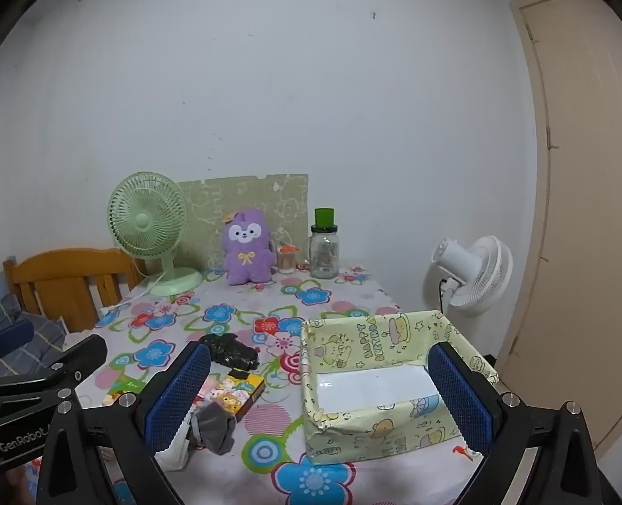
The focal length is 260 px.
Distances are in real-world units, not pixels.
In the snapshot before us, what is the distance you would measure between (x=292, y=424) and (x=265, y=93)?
0.818m

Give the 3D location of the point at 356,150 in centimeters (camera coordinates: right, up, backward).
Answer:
(13.9, 32.3, -76.8)

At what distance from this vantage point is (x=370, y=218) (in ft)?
2.749

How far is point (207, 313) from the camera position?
53.4 cm

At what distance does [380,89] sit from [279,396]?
34.55 inches

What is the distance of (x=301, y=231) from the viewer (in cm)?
82.2

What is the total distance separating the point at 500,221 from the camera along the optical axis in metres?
0.903

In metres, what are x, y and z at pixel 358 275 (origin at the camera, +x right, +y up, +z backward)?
(0.135, -0.064, -0.737)

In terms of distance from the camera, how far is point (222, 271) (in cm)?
78.4

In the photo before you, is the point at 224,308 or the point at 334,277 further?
the point at 334,277

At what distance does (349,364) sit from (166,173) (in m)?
0.749

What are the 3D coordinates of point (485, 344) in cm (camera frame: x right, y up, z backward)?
(94.5, -48.7, -111.6)

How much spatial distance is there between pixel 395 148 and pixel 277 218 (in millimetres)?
448

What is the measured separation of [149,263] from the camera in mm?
769

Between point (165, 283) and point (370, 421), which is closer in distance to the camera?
point (370, 421)

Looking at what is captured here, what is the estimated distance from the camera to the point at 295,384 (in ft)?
1.113

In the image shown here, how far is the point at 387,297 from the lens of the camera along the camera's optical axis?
0.598 m

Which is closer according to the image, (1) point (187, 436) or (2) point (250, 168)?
(1) point (187, 436)

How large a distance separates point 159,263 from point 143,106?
0.541 meters

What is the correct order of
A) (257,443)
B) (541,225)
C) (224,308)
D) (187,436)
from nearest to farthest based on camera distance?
(187,436), (257,443), (224,308), (541,225)

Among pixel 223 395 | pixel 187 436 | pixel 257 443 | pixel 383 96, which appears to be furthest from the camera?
pixel 383 96

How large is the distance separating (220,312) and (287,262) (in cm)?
27.3

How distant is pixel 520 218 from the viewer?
911mm
